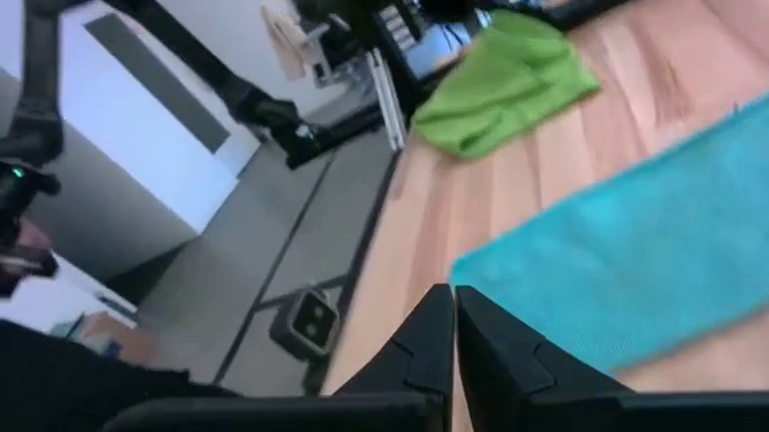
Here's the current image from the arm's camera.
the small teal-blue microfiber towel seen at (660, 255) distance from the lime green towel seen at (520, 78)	307 millimetres
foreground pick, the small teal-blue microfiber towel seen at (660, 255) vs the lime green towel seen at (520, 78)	The small teal-blue microfiber towel
